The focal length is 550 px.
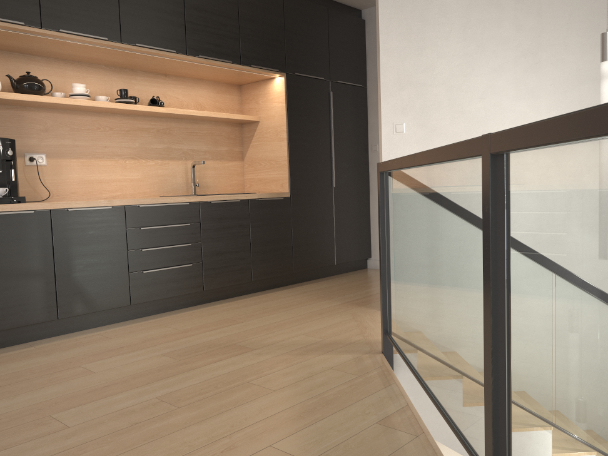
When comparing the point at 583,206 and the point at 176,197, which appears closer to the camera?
the point at 583,206

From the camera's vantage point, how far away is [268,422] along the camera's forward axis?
6.93 feet

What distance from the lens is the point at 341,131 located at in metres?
5.48

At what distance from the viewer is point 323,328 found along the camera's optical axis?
3.50 m

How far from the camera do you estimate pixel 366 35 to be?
5.74 m

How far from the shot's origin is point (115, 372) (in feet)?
9.11

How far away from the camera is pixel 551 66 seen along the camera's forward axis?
3.81 metres

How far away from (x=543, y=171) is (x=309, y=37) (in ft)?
14.3

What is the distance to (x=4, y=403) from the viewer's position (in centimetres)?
242

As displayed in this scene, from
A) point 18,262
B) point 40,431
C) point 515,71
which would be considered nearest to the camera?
point 40,431

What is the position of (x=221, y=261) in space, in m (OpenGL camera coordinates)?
(-0.66, -0.27, -4.42)

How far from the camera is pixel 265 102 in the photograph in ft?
16.6

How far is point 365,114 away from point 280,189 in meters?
1.40

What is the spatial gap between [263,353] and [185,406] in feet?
2.47

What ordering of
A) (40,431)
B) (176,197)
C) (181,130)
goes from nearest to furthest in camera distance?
(40,431) < (176,197) < (181,130)

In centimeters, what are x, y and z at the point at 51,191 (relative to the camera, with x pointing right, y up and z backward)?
(-182, 26, -402)

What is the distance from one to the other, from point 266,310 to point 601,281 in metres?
3.28

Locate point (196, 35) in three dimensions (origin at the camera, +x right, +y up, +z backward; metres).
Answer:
(-0.81, 1.45, -4.19)

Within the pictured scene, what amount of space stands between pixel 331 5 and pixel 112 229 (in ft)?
10.3

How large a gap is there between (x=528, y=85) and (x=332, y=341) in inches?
87.7

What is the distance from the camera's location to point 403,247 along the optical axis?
2.41m

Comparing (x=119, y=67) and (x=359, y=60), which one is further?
(x=359, y=60)

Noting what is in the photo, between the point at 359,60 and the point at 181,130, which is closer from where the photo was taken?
the point at 181,130
